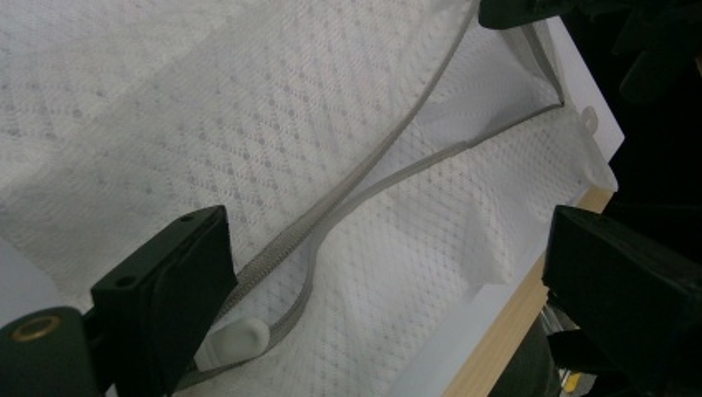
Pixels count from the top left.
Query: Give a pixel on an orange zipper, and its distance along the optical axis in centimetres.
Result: I don't see any orange zipper in this image.
Query: Range to the point at (383, 197) in centimetres? Use a full sentence.
Result: The distance between the lens and the point at (383, 197) is 20.5 cm.
Query: Point to the zipper.
Result: (361, 172)
